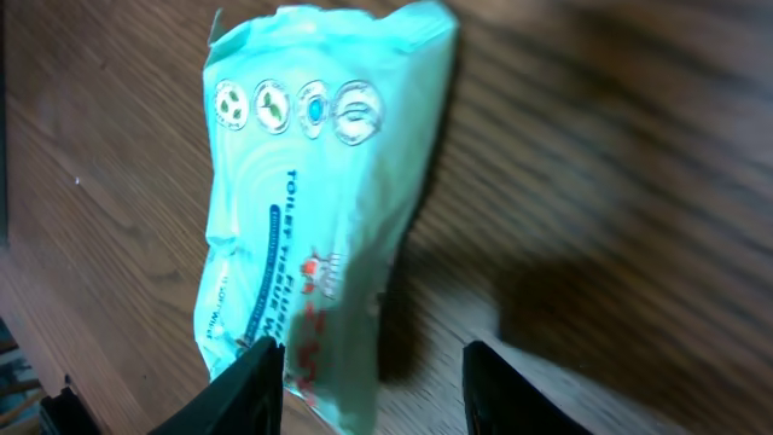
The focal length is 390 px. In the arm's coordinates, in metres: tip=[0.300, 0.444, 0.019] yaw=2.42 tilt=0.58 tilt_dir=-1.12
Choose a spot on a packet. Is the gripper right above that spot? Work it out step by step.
Packet: pixel (317, 207)
Spot straight below the gripper: (427, 318)
Error right in the picture ≈ -0.018 m
Error up in the picture ≈ 0.036 m
Picture right, in the arm's axes = (cos(yaw), sin(yaw)) = (cos(2.42), sin(2.42)) = (-0.751, 0.661)
Picture up, in the arm's axes = (-sin(yaw), cos(yaw)) = (-0.661, -0.751)
Move = error right × picture right + error up × picture up = -0.018 × (-0.751, 0.661) + 0.036 × (-0.661, -0.751) = (-0.010, -0.039) m
New position = tip + move = (0.300, 0.444) + (-0.010, -0.039) = (0.290, 0.405) m
Distance to move = √((-0.010)² + (-0.039)²) = 0.040 m
Lined up (within 0.02 m)? 0.040 ≥ 0.02, so no
